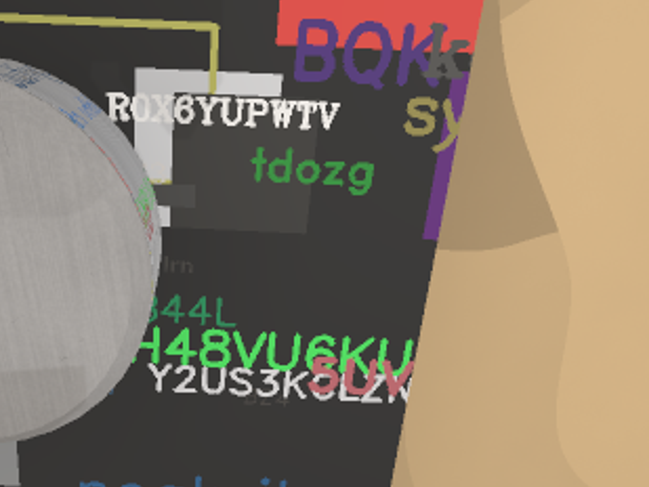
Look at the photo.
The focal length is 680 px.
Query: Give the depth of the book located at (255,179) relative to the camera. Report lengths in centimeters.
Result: 16.6 cm
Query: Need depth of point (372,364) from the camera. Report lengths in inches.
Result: 7.4 in
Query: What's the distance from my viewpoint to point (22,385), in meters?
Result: 0.136 m
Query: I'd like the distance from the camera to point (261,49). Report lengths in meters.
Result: 0.157 m
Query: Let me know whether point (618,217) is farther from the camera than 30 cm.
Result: No
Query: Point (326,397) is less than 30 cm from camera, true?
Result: Yes
